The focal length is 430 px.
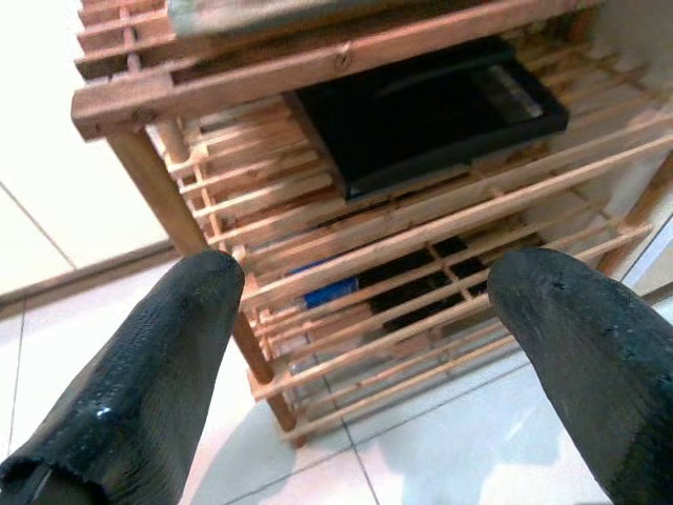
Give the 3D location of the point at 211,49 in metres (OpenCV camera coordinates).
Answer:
(-0.074, -0.122, 0.252)

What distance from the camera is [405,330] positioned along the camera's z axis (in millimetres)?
550

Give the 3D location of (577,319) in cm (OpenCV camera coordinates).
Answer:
(4.2, 1.2, 7.0)

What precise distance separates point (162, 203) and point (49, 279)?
834mm

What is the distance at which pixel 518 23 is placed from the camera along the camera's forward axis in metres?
0.26

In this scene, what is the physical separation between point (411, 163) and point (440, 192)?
0.04m

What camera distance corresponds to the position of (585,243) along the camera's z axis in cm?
64.8

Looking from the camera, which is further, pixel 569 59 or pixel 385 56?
pixel 569 59

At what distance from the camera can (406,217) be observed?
16.24 inches

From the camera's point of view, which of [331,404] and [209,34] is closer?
[209,34]

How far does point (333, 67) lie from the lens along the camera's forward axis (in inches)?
9.45

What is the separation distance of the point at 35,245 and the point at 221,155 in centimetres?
56.1

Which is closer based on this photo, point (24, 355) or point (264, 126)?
point (264, 126)

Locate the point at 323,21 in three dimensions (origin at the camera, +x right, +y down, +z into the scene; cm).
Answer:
(-0.6, -14.0, 25.3)

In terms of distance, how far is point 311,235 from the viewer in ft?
1.39

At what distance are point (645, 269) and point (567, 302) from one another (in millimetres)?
725

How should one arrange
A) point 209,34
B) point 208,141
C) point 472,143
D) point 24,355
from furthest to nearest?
point 24,355 > point 208,141 > point 472,143 > point 209,34

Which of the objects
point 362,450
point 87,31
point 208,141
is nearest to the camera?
point 87,31

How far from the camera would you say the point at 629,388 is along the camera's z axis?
0.06 metres

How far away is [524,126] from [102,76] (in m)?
0.38

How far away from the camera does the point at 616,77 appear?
50.7 centimetres

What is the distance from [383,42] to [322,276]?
0.20 metres

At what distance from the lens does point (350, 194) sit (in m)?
0.41
